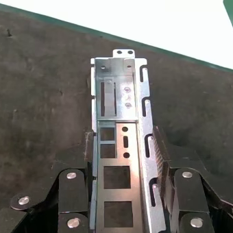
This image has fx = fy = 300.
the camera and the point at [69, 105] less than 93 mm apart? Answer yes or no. No
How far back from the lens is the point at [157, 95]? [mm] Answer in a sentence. Along the camera's viewing axis, the point at [157, 95] is 240 mm out.
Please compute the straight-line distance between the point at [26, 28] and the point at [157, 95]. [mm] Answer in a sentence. Going straight from the point at [26, 28] to the point at [157, 95] covers 110 mm.
